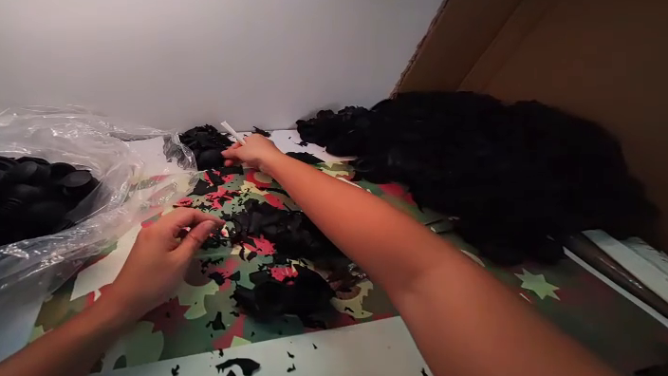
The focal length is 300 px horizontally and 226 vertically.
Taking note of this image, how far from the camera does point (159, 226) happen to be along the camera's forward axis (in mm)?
280

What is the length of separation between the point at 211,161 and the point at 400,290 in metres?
0.338

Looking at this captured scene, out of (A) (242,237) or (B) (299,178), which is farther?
(A) (242,237)

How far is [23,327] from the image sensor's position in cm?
26.5

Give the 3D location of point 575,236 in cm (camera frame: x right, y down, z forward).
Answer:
(29.2, 6.5, 52.2)

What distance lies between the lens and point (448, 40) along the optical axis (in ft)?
1.746

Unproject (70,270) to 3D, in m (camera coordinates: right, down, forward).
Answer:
(-0.271, 0.122, 0.291)

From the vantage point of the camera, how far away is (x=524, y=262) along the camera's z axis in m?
0.490

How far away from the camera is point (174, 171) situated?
1.456 feet

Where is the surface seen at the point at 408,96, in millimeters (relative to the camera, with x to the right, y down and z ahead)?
(156, -250, 641)

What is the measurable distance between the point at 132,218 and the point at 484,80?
26.07 inches

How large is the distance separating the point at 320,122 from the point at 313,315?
370 millimetres

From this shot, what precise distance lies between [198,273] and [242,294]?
0.210 feet

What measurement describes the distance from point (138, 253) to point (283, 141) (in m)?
0.385

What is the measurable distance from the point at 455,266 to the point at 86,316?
0.960 feet

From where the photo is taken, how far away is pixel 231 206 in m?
0.429

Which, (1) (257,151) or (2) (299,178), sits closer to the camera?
(2) (299,178)

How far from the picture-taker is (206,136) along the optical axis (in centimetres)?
50.7

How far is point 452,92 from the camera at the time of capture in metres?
0.640

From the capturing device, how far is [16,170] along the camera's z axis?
9.88 inches
